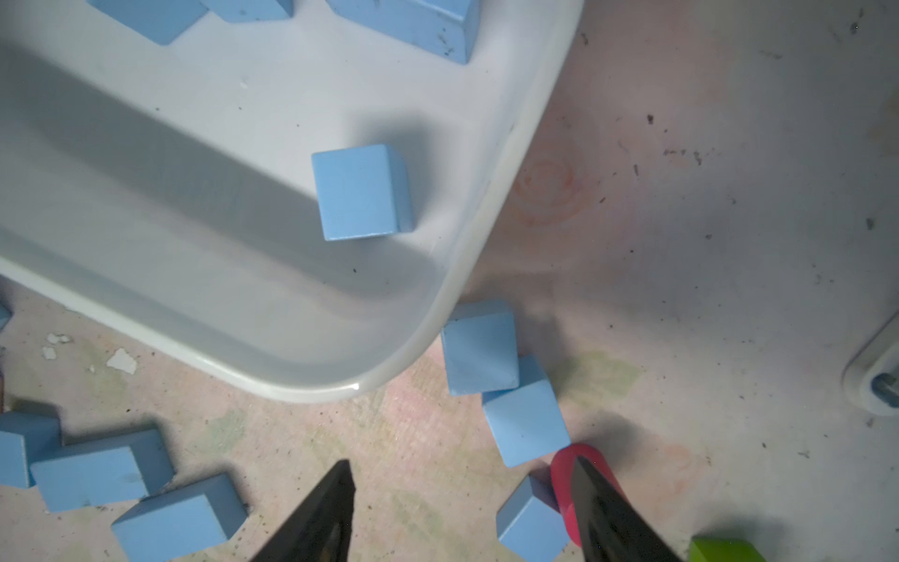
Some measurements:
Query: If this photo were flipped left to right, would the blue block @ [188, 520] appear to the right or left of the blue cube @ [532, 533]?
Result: Right
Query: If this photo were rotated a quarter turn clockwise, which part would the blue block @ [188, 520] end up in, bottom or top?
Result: Top
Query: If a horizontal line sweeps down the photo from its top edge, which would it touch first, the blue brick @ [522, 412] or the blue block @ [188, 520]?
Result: The blue brick
